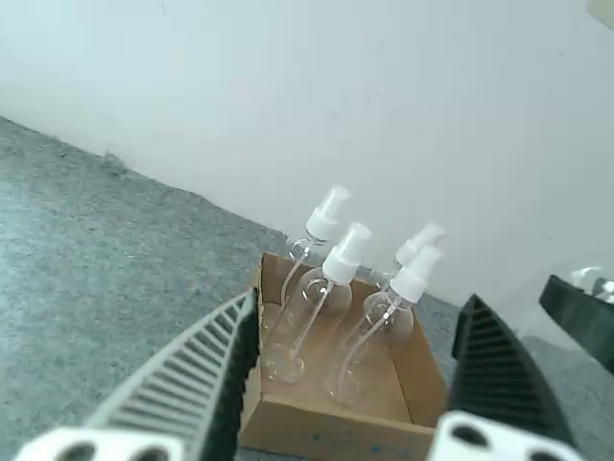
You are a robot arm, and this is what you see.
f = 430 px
### What's the distance to the box at x=326, y=423 from the camera position? In inches, please. Roughly is fine. Spell it out.
Eleven inches.

### depth from camera for the spot at pixel x=131, y=52
In inches, please. Roughly is fine. Spell it out.
Eighteen inches.

### Estimate the camera's range to the spot at pixel x=423, y=124. In inches, please. Roughly is fine. Spell it out.
Nineteen inches.

### Next, the distance between the box at x=326, y=423 and the spot at pixel x=347, y=153. In inches, please. Roughly is fine. Spell it out.
Twelve inches.

### Report the depth value at the spot at pixel x=551, y=100. In inches, please. Roughly is fine. Spell it out.
Eighteen inches.

### Checking: how far is the spot at pixel x=539, y=185 from the spot at pixel x=237, y=350? In inches, please. Roughly is fine. Spell it out.
Nineteen inches.

